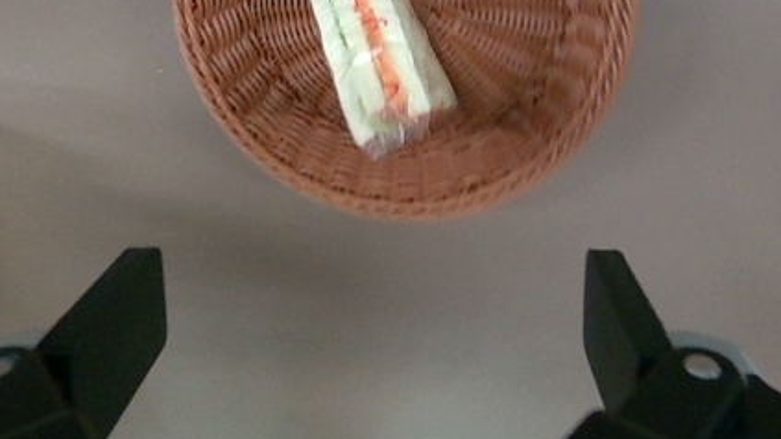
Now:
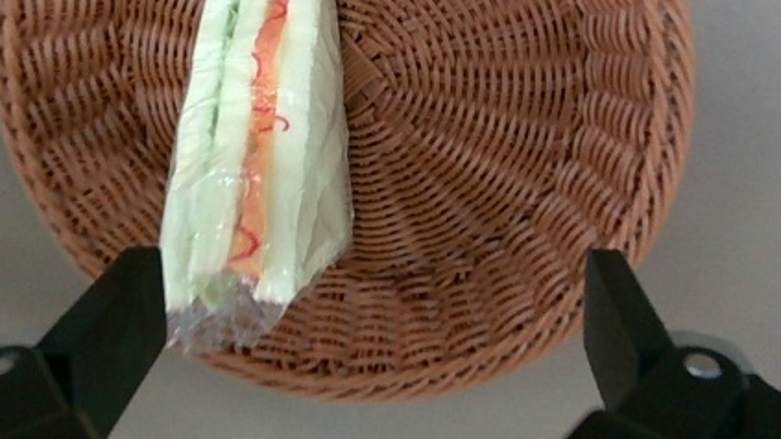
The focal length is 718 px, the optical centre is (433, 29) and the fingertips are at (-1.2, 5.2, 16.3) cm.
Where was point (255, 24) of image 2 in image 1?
out of view
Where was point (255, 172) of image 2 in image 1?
[379, 52]
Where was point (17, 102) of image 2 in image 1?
[219, 95]
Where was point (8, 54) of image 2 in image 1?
[203, 67]
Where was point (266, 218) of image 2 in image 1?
[396, 70]
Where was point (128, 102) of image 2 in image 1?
[280, 79]
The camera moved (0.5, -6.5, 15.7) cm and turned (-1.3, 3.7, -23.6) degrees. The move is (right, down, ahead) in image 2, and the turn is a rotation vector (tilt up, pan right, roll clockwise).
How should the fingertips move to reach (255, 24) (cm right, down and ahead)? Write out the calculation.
Same point in image 1: out of view, so can't triangulate
Depth by eye ≈ 27.8 cm
Right of the camera = (x - centre x) * depth / focal length = (255 - 433) * 27.8 / 718 = -6.9 cm
Down from the camera = (y - centre y) * depth / focal length = (24 - 29) * 27.8 / 718 = -0.2 cm
Offset = (right, down, depth) - fingertips = (-6.9, -0.2, 27.8) - (-1.2, 5.2, 16.3) = (-5.7, -5.4, 11.5) cm
Between the fingers? no
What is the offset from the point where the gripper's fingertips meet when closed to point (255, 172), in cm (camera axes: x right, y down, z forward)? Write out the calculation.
Same point in image 1: (379, 52)
Lens distortion: small
With the camera's turn undone = (379, 52) rotated by (1.3, -3.7, 23.6) degrees = (332, 3)
Shift in y = 3 - 172 = -169 px
Pixels from centre = 3 - 29 = -26 px
Depth = (focal length * move down - pixels from centre * move ahead) / shift = (718 * (-6.5) - (-26) * 15.7) / (-169) = (-4667 - (-408.2)) / (-169) = -4258.8 / (-169) = 25.2 cm
Right of the camera = (x - centre x) * depth / focal length = (255 - 433) * 25.2 / 718 = -6.2 cm
Down from the camera = (y - centre y) * depth / focal length = (172 - 29) * 25.2 / 718 = 5.0 cm
Offset = (right, down, depth) - fingertips = (-6.2, 5.0, 25.2) - (-1.2, 5.2, 16.3) = (-5.0, -0.2, 8.9) cm
Between the fingers? no
